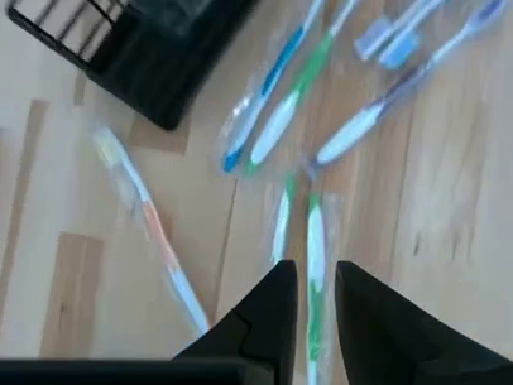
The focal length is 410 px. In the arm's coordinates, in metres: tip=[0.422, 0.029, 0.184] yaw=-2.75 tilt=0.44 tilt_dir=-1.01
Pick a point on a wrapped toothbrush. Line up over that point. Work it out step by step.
Wrapped toothbrush: pixel (315, 269)
Spot straight below the gripper: (313, 252)
Error right in the picture ≈ 0.001 m
Error up in the picture ≈ -0.012 m
Picture right, in the arm's axes = (cos(yaw), sin(yaw)) = (cos(-2.75), sin(-2.75)) = (-0.924, -0.382)
Picture up, in the arm's axes = (-sin(yaw), cos(yaw)) = (0.382, -0.924)
Move = error right × picture right + error up × picture up = 0.001 × (-0.924, -0.382) + (-0.012) × (0.382, -0.924) = (-0.006, 0.011) m
New position = tip + move = (0.422, 0.029) + (-0.006, 0.011) = (0.416, 0.040) m
Length of the move = √((-0.006)² + 0.011²) = 0.013 m
Lined up before moving (within 0.02 m)? 0.013 < 0.02, so yes
